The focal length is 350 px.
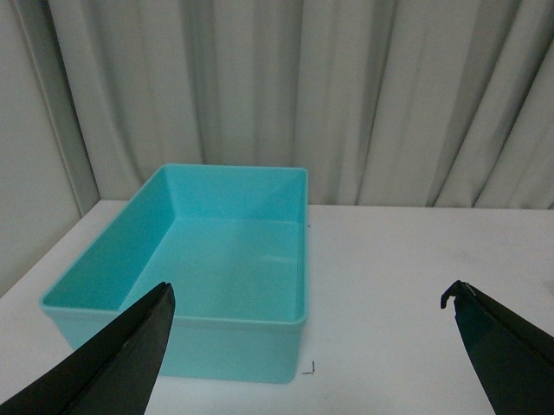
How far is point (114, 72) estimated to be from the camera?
1.646ft

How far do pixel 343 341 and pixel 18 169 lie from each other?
1.587ft

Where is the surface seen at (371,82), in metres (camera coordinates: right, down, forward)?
(0.136, -0.186, 0.492)

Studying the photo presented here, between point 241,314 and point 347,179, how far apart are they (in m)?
0.287

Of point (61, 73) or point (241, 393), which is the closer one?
point (241, 393)

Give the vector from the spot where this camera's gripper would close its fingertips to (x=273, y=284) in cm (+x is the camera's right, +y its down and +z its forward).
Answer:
(-1.3, 7.6, 36.2)

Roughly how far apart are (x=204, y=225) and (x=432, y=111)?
0.393 m

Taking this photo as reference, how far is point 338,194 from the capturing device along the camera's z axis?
59.5cm

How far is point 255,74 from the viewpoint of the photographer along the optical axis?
49.1 centimetres

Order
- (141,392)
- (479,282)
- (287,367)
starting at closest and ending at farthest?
(141,392)
(287,367)
(479,282)

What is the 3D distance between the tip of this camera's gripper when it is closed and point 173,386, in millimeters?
310

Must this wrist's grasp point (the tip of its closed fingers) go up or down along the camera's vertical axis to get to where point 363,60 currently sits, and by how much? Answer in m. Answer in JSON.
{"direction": "up", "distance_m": 0.229}

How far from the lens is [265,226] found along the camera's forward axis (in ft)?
1.872

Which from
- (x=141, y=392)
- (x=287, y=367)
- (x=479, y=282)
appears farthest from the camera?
(x=479, y=282)

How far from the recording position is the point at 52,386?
0.062 meters

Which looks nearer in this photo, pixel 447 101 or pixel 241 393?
pixel 241 393

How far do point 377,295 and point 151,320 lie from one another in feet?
1.355

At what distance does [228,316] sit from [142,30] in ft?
1.293

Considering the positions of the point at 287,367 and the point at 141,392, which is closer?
the point at 141,392

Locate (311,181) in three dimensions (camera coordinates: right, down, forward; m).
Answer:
(0.058, -0.053, 0.582)

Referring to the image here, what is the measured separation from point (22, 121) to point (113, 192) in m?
0.172

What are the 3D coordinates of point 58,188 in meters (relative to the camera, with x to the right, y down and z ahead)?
(-0.349, -0.038, 0.548)

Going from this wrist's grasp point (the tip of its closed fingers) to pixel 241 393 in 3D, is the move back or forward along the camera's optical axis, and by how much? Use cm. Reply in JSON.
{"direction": "forward", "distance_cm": 23.8}

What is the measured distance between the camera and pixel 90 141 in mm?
550

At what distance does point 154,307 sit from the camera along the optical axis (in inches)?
3.38

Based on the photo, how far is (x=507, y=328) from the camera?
0.259 feet

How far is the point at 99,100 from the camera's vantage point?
0.513 metres
